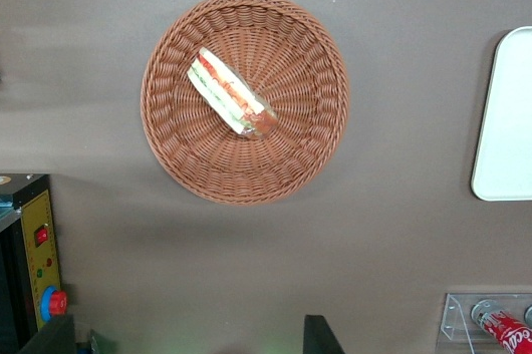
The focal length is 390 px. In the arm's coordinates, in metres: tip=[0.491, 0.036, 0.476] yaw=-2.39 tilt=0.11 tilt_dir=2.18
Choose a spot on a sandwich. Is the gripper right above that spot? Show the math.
Sandwich: pixel (229, 91)
Where the gripper would land: (216, 148)
Error right in the image ≈ 0.020 m
Error up in the image ≈ 0.087 m
Image right, in the arm's axes = (cos(yaw), sin(yaw)) = (cos(-2.39), sin(-2.39)) = (-0.731, -0.683)
Image up, in the arm's axes = (-sin(yaw), cos(yaw)) = (0.683, -0.731)
Move = error right × image right + error up × image up = 0.020 × (-0.731, -0.683) + 0.087 × (0.683, -0.731) = (0.045, -0.077) m
Target = tip + move = (0.491, 0.036) + (0.045, -0.077) = (0.536, -0.041) m
Length of the move = √(0.045² + (-0.077)²) = 0.089 m
Lined up (within 0.02 m)? 0.089 ≥ 0.02, so no
